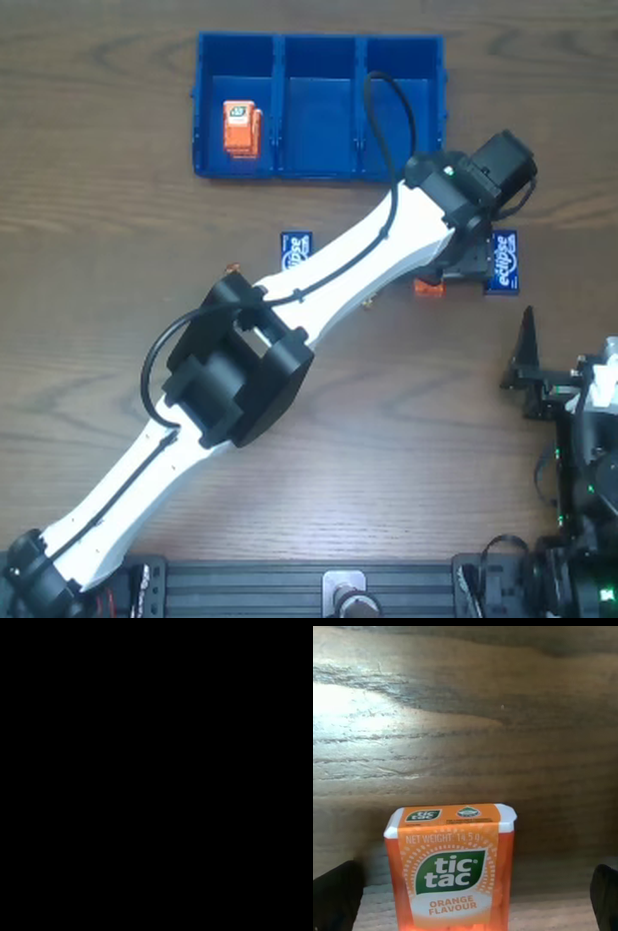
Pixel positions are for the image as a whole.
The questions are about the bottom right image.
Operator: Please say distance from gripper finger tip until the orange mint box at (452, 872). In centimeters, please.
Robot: 1.7 centimeters.
